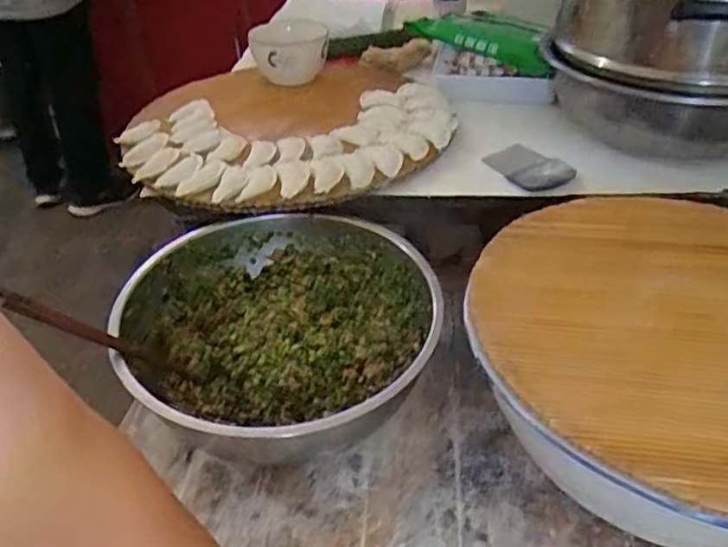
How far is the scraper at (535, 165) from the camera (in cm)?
77.2
